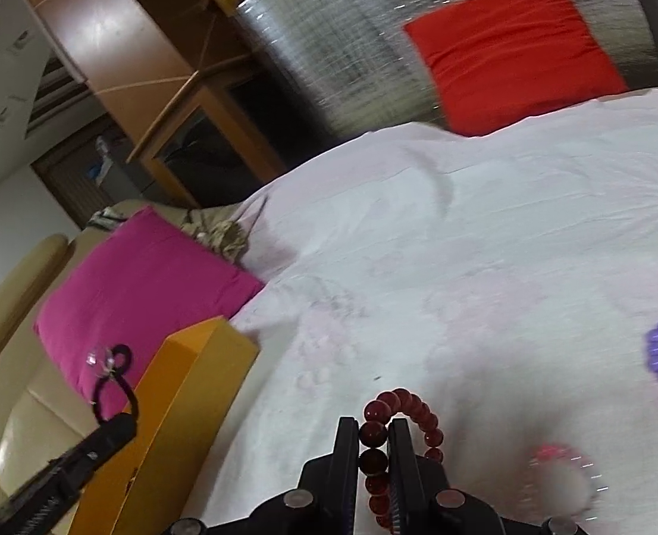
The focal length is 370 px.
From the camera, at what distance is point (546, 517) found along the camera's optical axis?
11.7 centimetres

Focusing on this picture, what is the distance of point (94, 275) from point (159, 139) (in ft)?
1.905

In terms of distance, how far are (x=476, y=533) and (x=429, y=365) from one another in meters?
0.197

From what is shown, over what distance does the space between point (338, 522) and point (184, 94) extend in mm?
1044

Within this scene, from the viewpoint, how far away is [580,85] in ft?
1.719

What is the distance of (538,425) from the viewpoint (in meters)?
0.158

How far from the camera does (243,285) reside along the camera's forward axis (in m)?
0.620

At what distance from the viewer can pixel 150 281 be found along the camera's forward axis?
59.2cm

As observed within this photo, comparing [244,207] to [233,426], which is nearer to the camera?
[233,426]

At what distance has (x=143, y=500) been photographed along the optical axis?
266 mm

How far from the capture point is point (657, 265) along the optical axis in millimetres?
169

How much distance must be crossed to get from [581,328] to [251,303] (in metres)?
0.481

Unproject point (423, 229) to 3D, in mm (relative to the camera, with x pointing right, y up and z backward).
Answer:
(106, 45, -405)

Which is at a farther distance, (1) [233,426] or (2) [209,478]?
(1) [233,426]

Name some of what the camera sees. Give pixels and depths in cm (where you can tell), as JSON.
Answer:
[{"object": "box", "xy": [196, 383], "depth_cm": 34.8}, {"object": "pale pink bracelet", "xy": [560, 475]}, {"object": "dark red bead bracelet", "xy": [403, 407]}]

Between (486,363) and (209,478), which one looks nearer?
(486,363)

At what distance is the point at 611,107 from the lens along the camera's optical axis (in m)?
0.383

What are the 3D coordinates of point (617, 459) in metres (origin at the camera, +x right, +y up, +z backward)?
(0.136, -0.085, -0.114)
